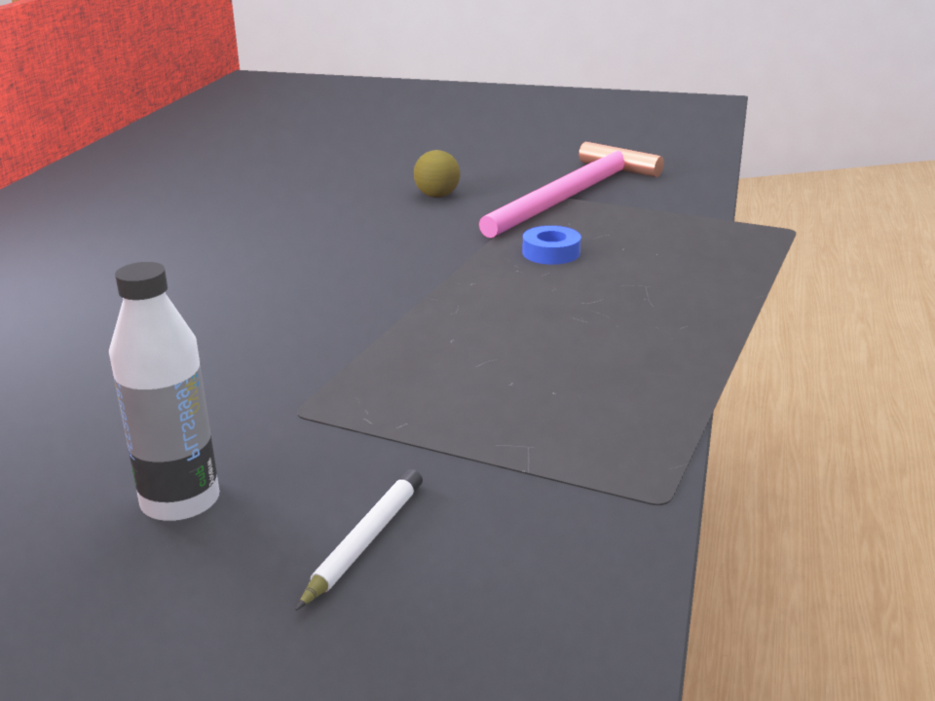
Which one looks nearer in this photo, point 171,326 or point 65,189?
point 171,326

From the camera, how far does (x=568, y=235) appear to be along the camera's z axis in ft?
3.599

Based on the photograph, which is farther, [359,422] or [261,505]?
[359,422]

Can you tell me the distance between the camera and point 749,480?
2.004 m

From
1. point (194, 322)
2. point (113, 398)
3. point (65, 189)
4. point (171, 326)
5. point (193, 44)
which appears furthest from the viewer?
point (193, 44)

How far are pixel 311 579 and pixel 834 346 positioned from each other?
2103 millimetres

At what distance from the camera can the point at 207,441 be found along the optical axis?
2.297ft

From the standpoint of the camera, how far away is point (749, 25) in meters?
3.337

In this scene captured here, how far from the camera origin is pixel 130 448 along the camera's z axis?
0.686 m

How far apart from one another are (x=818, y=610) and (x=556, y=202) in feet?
2.905

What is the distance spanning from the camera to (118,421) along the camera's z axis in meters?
0.817

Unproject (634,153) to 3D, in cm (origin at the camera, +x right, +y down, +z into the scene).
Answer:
(21.4, -25.2, 132.3)

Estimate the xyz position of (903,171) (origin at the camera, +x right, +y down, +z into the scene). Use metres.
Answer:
(1.527, -0.626, 3.624)

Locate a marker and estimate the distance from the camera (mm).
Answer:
(360, 536), 664 mm

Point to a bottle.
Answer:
(162, 398)

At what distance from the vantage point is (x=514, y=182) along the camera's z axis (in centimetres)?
131.2

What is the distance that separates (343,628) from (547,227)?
0.610 m

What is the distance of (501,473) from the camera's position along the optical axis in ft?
2.449

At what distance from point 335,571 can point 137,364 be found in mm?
179
